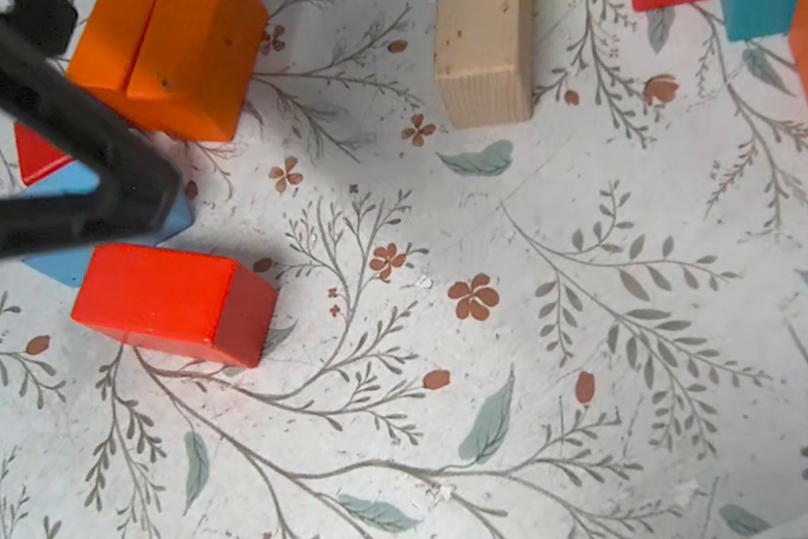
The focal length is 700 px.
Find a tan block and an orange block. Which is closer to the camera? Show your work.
Tan block: pixel (483, 53), depth ≈ 22.9 cm
Orange block: pixel (200, 45), depth ≈ 26.1 cm
Depths: 22.9 < 26.1
Answer: tan block
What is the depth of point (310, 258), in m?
0.258
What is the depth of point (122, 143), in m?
0.143
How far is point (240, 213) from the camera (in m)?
0.271
